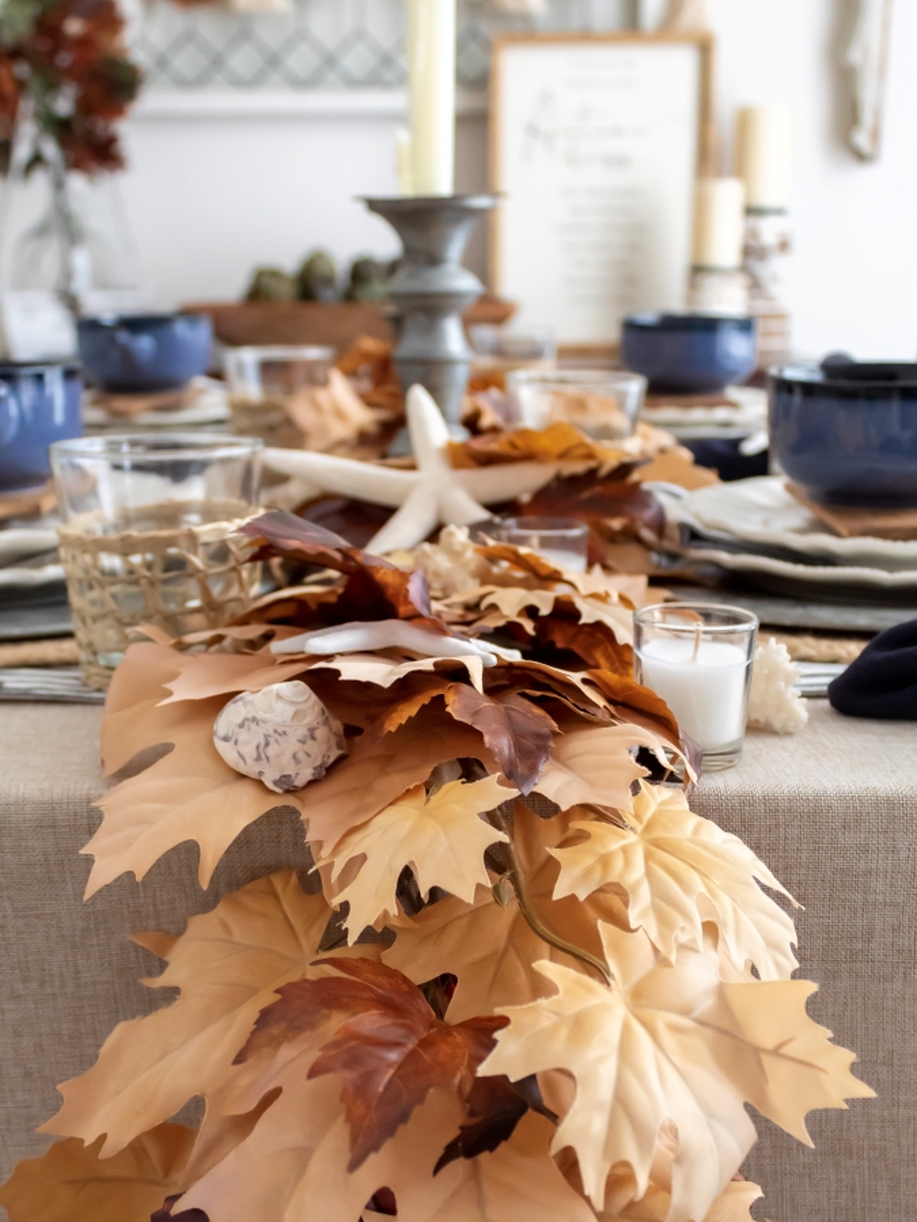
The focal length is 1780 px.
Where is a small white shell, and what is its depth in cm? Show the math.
Location: (279, 736)
Edges: (213, 727), (345, 744)
Apparent size = √((345 − 213)² + (744 − 727)²) = 133 px
Physical size ≈ 6.0 cm
Distance from the camera = focal length × physical size / apparent size = 1780 × 6.0 / 133 = 80.3 cm
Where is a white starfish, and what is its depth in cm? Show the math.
Location: (417, 486)
Edges: (268, 465), (545, 484)
Apparent size = √((545 − 268)² + (484 − 465)²) = 278 px
Physical size ≈ 17.2 cm
Distance from the camera = focal length × physical size / apparent size = 1780 × 17.2 / 278 = 110.1 cm
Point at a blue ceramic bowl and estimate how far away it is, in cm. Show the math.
Location: (689, 350)
Edges: (621, 348), (754, 355)
Apparent size = √((754 − 621)² + (355 − 348)²) = 133 px
Physical size ≈ 11.7 cm
Distance from the camera = focal length × physical size / apparent size = 1780 × 11.7 / 133 = 156.6 cm
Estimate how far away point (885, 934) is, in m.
0.86
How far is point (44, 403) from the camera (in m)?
1.11
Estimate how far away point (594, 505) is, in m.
1.09
